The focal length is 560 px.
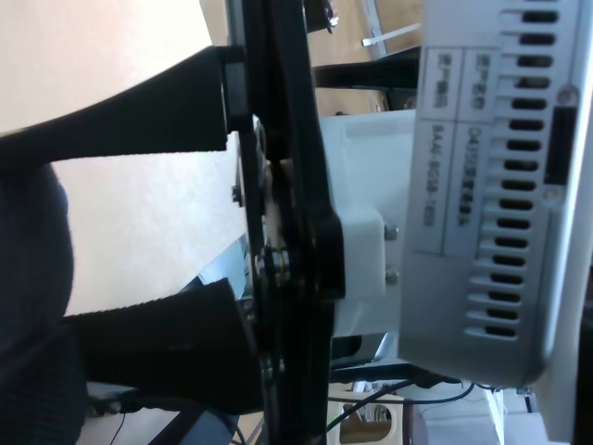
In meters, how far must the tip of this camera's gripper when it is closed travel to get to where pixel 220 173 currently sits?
0.680

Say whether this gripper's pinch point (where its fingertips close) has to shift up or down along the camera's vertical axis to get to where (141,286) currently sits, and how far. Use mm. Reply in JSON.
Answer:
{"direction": "down", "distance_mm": 36}

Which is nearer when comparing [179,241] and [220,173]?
[179,241]

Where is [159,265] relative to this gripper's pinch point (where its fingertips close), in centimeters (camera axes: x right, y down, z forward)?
(-15.6, 1.8, 49.8)

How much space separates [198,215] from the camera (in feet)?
2.328

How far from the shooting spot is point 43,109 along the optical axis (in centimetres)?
50.1

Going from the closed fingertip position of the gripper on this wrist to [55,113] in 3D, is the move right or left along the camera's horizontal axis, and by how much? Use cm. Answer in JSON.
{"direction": "left", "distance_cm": 22.4}

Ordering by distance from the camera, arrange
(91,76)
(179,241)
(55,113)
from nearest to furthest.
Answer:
(55,113), (91,76), (179,241)

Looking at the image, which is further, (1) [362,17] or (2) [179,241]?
(1) [362,17]

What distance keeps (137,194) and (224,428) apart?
264 millimetres

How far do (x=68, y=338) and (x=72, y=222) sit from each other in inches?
16.84

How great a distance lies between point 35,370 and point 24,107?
44.2cm

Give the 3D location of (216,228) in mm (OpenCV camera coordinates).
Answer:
(-110, 7, 746)

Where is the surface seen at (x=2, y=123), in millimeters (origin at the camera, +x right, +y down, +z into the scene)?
(-238, -80, 458)

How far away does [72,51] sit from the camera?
550mm

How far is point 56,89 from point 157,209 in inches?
6.55

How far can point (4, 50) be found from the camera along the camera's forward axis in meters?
0.473

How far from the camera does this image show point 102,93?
1.907ft

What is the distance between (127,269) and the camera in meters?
0.566

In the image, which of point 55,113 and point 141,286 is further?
point 141,286

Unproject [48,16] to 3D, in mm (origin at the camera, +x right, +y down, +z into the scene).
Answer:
(-232, -191, 527)

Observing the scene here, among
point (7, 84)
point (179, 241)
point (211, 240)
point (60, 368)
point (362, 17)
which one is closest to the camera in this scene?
point (60, 368)

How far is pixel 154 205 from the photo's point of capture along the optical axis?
2.055ft

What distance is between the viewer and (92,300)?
51.5 cm

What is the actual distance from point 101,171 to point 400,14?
471.3 cm

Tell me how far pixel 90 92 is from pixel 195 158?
188 millimetres

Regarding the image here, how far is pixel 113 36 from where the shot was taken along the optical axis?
2.015 feet
